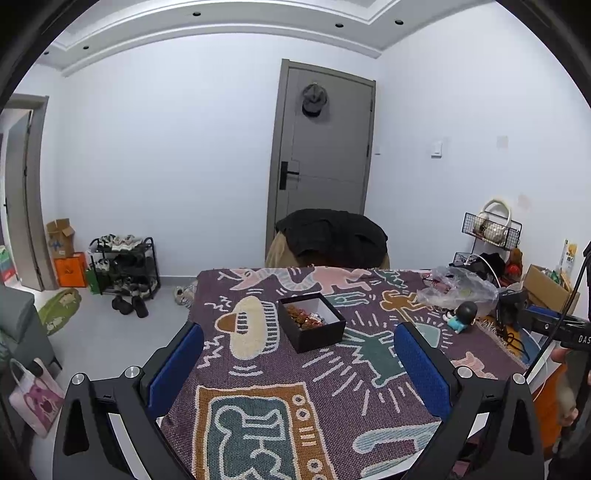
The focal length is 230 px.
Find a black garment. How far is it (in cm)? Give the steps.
Location: (345, 239)
Edge pixels: (276, 229), (385, 245)
Size in the image = √((385 - 276)² + (245 - 229)²) = 110 px
True size ≈ 48.0 cm
Distance from the camera = focal length × true size / size in the image = 230 × 48.0 / 110 = 100.4 cm
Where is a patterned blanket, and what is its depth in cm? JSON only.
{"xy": [259, 409], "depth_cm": 28.4}
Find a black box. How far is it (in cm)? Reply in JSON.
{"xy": [304, 340], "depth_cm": 40.8}
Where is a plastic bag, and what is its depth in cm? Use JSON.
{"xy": [456, 285], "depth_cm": 59.1}
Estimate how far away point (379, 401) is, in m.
0.308
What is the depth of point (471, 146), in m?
0.822
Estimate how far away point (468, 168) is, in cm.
88.0
